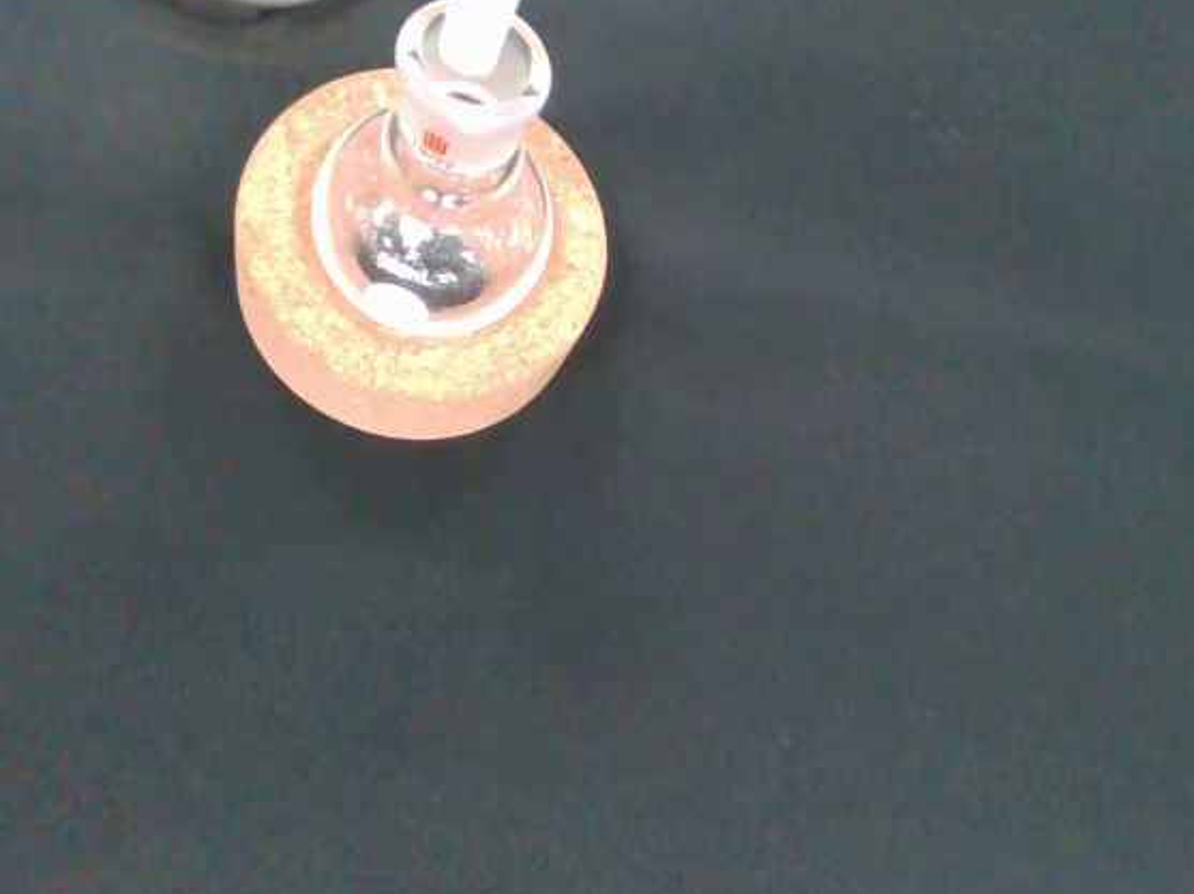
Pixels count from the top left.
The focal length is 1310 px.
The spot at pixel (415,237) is 41 mm above the table.
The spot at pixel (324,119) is 31 mm above the table.
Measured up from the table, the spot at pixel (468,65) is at 86 mm.
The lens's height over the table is 290 mm.
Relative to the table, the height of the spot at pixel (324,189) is 35 mm.
